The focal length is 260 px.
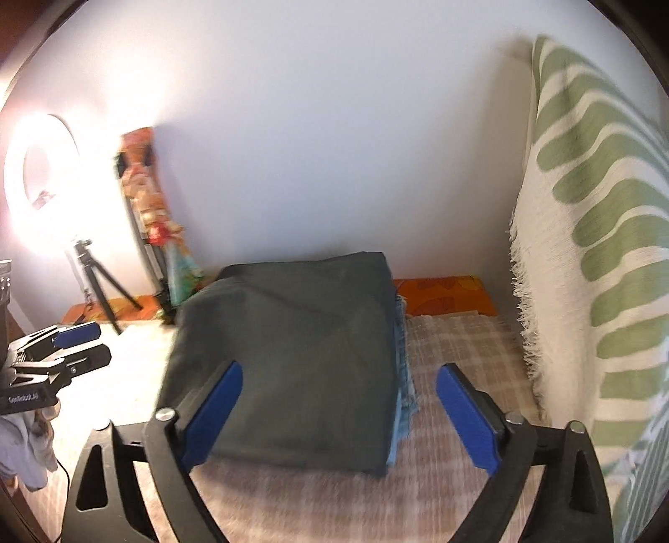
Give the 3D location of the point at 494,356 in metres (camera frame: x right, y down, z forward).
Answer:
(0.208, 0.091, 0.286)

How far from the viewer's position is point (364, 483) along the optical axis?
196 millimetres

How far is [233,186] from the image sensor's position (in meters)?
0.304

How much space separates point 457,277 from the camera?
15.68 inches

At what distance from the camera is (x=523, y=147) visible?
24.0cm

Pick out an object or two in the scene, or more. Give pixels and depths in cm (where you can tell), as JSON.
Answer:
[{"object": "green-striped white blanket", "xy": [598, 259]}, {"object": "ring light", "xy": [42, 188]}, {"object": "orange cloth", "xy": [443, 292], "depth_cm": 39.2}]

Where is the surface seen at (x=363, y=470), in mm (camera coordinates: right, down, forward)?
(19, 131, 149)

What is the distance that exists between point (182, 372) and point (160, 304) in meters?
0.182

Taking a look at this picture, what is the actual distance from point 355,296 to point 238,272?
0.181m

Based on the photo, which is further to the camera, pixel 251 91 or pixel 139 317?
pixel 139 317

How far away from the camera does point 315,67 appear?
20.6 centimetres

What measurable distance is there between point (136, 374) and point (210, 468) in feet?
0.731

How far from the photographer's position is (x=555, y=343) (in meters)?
0.210

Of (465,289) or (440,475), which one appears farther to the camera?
(465,289)

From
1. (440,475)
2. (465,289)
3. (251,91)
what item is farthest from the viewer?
(465,289)

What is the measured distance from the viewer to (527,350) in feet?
0.859

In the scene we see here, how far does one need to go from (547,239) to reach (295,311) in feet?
0.981

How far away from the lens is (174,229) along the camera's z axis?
29.7 centimetres
